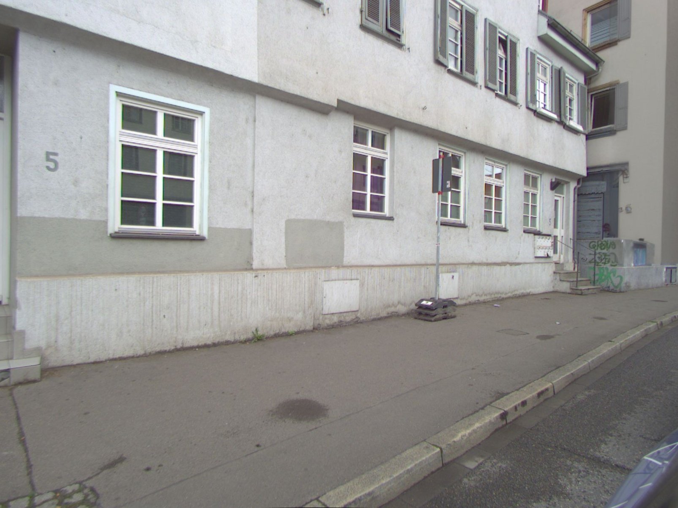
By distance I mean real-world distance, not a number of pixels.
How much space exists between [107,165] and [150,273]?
129 centimetres

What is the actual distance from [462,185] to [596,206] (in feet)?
24.1

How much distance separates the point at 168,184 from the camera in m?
5.27

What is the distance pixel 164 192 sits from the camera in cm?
518

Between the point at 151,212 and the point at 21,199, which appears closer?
the point at 21,199

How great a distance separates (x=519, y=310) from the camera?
8972mm

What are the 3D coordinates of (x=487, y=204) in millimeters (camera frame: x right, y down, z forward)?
(3675, -1185, 10645)

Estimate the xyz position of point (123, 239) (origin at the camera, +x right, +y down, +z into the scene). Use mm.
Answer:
(-2539, -159, 4824)

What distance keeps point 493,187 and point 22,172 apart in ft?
32.1

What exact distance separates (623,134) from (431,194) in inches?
348

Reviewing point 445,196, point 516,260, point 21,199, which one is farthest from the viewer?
point 516,260

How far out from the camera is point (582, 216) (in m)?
14.8

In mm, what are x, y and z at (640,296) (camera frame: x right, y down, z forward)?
(8217, 1128, 11901)

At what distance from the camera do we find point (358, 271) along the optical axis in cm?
728

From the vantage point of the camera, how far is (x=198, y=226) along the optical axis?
5533 mm

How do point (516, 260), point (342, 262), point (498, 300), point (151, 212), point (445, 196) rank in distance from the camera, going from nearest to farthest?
1. point (151, 212)
2. point (342, 262)
3. point (445, 196)
4. point (498, 300)
5. point (516, 260)

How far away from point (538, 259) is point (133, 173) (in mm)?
11004

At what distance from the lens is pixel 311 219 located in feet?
21.8

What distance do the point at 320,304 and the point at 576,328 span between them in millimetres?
4384

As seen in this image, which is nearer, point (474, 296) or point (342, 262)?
point (342, 262)

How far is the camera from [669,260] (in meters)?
15.6

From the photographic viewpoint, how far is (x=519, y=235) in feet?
37.6

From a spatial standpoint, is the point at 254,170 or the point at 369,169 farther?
the point at 369,169
